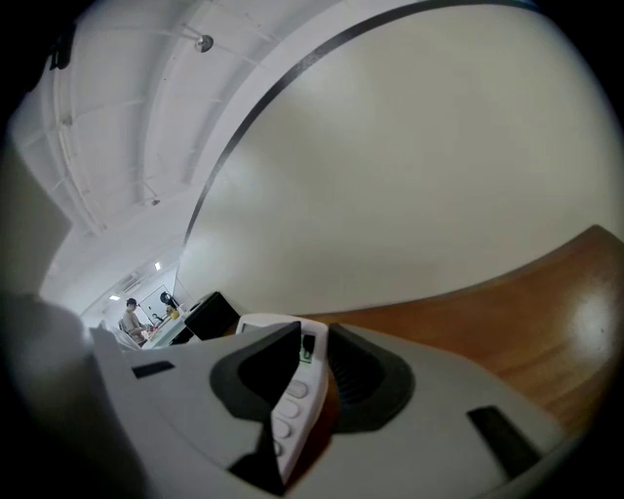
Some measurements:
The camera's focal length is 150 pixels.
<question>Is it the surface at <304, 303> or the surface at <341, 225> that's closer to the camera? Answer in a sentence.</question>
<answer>The surface at <341, 225> is the nearer one.</answer>
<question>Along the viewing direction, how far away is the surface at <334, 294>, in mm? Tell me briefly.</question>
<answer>Roughly 185 millimeters from the viewpoint.</answer>
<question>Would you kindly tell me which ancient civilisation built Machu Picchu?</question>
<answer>Machu Picchu was built by the Inca civilisation.</answer>
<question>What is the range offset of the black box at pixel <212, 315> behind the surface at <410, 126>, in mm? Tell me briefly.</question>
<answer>Around 255 millimeters, I think.</answer>
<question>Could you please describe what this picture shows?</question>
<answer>A fisheye view from a gripper shows its dark jaws around a white handheld device with buttons, with a brown wooden surface, a large pale panel and a person seated in the background.</answer>
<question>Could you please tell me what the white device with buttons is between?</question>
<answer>It is between the two dark jaws of the gripper.</answer>
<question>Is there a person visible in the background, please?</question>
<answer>Yes, a person is visible in the background.</answer>
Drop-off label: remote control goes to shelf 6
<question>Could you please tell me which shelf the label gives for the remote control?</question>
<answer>Shelf 6.</answer>
